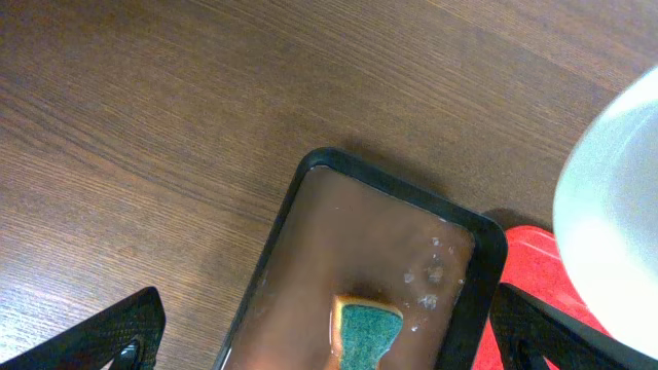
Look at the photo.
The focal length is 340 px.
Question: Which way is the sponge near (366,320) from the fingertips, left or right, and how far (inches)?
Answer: 1.1 right

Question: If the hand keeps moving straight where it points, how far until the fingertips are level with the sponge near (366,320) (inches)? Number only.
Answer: 4.6

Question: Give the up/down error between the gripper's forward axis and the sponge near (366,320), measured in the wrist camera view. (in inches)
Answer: 5.4 down

